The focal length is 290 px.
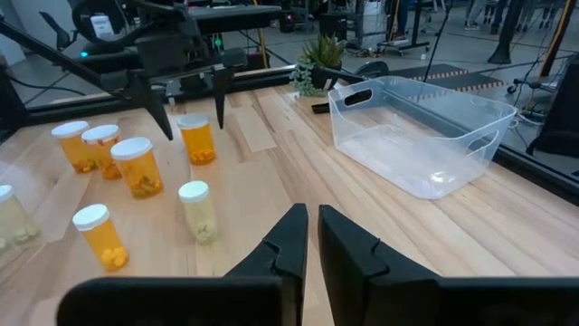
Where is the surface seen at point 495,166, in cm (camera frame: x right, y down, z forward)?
(27.8, 0.2, 38.7)

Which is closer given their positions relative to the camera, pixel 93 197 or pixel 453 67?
pixel 93 197

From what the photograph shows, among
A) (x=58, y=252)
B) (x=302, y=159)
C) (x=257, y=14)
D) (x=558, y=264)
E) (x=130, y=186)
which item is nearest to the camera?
(x=558, y=264)

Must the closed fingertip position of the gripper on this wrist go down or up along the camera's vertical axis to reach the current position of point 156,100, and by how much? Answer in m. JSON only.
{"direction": "up", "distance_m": 0.104}

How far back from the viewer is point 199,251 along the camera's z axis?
29.3 centimetres

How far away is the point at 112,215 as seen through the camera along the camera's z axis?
0.349 metres

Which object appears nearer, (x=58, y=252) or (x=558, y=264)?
(x=558, y=264)

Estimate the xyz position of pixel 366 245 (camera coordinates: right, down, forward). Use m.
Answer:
(0.020, 0.020, 0.072)

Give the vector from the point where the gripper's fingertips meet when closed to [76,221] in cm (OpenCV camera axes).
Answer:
(-19.0, 3.0, 13.7)

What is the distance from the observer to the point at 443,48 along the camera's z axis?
4.383 m

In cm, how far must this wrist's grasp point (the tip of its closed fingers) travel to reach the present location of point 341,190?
26.0

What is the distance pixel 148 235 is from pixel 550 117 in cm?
259.4

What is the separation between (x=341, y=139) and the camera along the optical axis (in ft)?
1.409

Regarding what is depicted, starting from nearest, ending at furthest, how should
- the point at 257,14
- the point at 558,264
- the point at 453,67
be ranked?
the point at 558,264
the point at 257,14
the point at 453,67

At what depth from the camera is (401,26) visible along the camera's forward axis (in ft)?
15.052

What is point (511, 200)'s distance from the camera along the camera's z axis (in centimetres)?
32.5

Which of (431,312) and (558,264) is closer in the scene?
(431,312)

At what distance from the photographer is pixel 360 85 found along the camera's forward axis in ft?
1.516

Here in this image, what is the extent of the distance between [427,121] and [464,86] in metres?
3.286

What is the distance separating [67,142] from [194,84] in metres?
0.337

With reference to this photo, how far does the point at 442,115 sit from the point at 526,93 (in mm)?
3153

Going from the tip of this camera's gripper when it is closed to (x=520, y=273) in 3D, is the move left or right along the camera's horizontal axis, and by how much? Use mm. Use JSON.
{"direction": "right", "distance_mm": 192}

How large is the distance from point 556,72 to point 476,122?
11.339ft

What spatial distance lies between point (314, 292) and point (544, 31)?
5850 millimetres

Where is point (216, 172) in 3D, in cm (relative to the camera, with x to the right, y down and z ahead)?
(-10.1, 1.1, 41.7)

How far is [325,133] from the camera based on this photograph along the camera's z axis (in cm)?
50.1

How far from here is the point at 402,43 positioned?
4.564m
